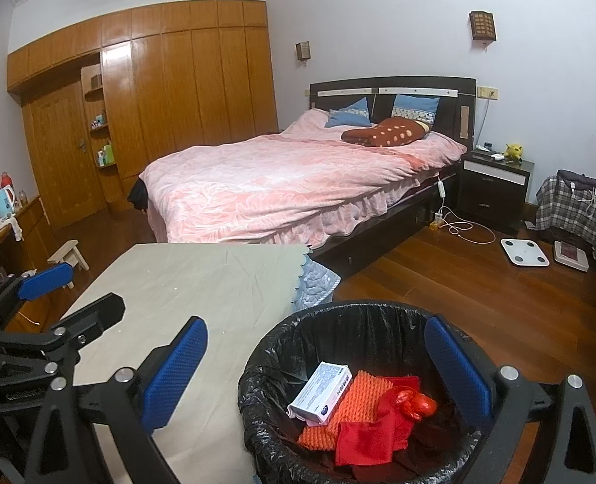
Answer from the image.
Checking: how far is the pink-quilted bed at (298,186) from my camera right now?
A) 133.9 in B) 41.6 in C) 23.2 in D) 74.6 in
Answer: B
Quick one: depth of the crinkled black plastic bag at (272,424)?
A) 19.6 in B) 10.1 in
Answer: B
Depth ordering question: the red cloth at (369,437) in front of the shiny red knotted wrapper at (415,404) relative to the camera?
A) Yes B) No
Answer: A
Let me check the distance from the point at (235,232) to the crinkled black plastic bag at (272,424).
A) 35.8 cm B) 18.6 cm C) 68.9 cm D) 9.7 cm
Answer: C
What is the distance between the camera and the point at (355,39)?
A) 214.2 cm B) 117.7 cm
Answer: A
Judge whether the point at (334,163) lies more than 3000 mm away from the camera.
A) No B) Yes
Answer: A
